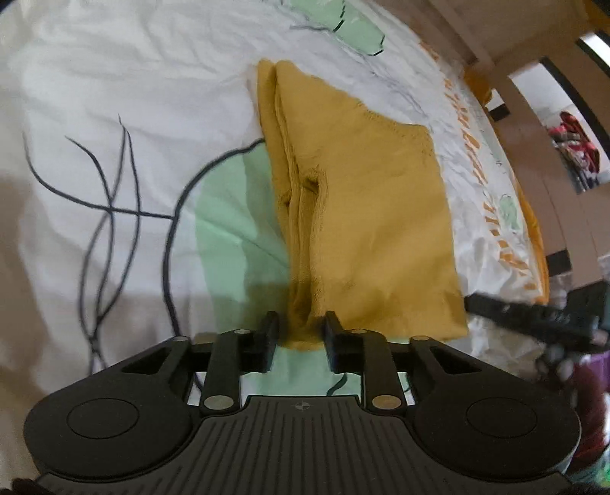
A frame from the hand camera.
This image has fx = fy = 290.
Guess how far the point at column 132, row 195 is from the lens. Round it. 12 centimetres
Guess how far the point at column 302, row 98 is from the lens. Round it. 18 centimetres
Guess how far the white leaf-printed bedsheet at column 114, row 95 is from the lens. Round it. 12 centimetres
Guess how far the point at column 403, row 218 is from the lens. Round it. 20 centimetres
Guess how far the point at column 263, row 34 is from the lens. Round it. 24 centimetres
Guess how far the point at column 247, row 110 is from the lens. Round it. 18 centimetres
